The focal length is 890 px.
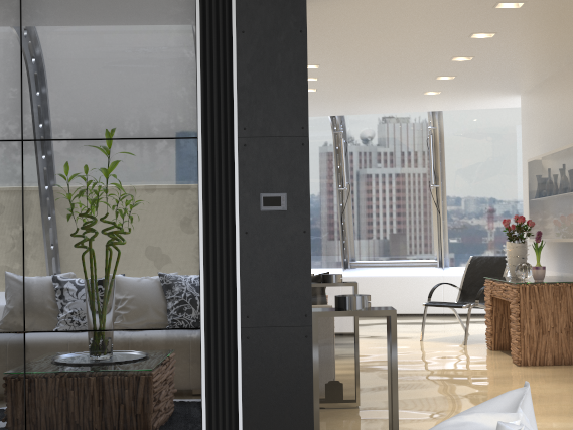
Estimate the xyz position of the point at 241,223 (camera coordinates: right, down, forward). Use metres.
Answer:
(-0.18, 0.03, 3.65)

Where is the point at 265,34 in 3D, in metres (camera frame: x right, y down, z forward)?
(-0.09, -0.74, 3.68)

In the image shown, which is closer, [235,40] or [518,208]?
[235,40]

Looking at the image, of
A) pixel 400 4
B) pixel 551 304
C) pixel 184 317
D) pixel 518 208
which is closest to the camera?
pixel 184 317

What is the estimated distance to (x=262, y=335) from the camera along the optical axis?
11.9 feet

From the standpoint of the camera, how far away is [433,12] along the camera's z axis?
269 inches

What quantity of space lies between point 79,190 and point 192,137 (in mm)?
508

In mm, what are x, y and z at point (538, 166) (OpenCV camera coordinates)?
(2685, -516, 9408)

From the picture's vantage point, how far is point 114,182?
3.67 m

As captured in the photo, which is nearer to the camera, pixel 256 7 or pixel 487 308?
pixel 256 7

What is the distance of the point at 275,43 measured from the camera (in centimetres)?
367

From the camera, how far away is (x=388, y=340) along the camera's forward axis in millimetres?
3677

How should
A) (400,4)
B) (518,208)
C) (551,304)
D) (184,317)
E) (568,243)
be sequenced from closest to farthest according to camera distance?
1. (184,317)
2. (400,4)
3. (551,304)
4. (568,243)
5. (518,208)

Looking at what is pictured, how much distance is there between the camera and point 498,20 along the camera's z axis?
7.08 meters

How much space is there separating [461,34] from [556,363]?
3054 millimetres

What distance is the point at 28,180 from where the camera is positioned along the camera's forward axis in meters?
3.67

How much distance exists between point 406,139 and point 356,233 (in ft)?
5.50

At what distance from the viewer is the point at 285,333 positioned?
143 inches

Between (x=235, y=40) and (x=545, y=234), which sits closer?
(x=235, y=40)

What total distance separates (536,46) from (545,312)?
2.42 metres

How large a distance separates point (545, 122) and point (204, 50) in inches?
269

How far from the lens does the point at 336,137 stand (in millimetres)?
13490

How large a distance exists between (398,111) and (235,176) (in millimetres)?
8611
